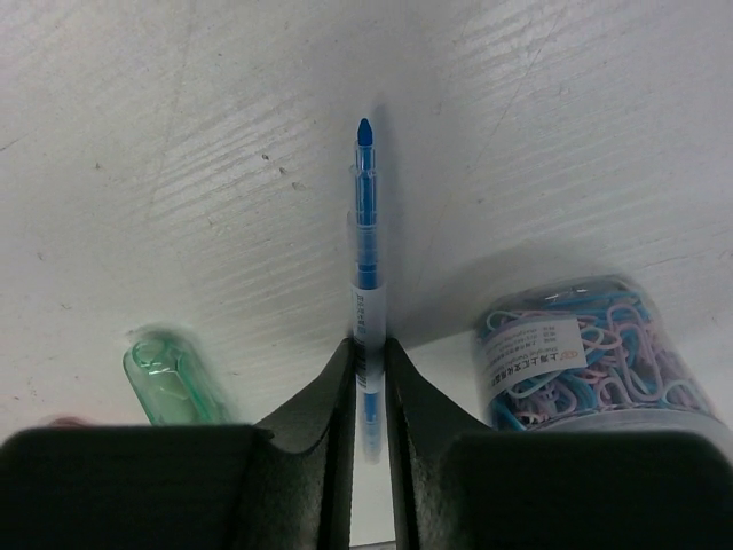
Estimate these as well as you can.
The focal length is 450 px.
Is the thin blue pen located at (364,229) further back in the scene than the point at (238,363)?

Nope

Say the depth of the point at (702,252).

That's 12.2 cm.

Between the tub located at (573,350) and the thin blue pen located at (364,229), how far is it?

Estimated: 6.1 cm.

Looking at this photo, what's the depth of the point at (627,424)?

I'd say 10.0 cm.

I'd like to know the distance between the point at (627,424) and the point at (196,116).

They're about 11.8 cm apart.

Guess how far the tub located at (573,350) is from the lens.

It's roughly 11.4 cm from the lens.

how far apart the point at (238,363) and the point at (708,32)

Roughly 15.4 cm.

The point at (88,269) closer than the point at (196,116)?

Nope

